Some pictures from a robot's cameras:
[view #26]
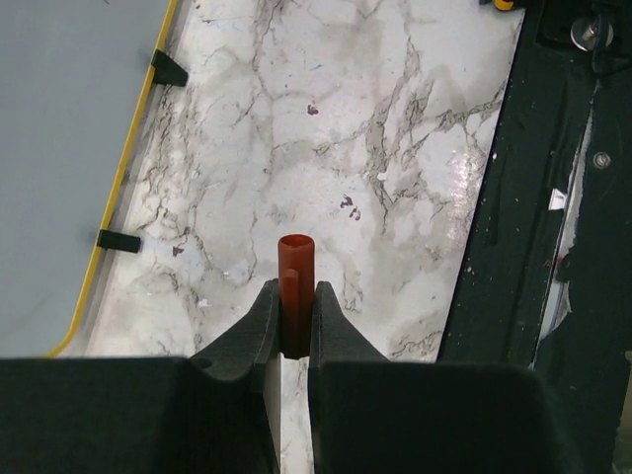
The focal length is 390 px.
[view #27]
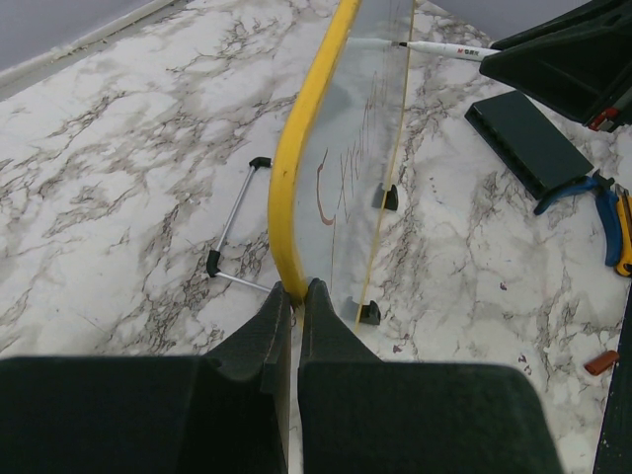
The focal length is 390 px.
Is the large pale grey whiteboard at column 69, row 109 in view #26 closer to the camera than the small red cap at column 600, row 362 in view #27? Yes.
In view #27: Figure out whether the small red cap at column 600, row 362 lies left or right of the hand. Right.
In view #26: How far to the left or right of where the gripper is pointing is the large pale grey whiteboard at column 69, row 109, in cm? 15.4 cm to the left.
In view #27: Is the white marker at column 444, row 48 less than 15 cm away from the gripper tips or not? No.
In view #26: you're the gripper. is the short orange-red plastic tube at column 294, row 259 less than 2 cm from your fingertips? No.
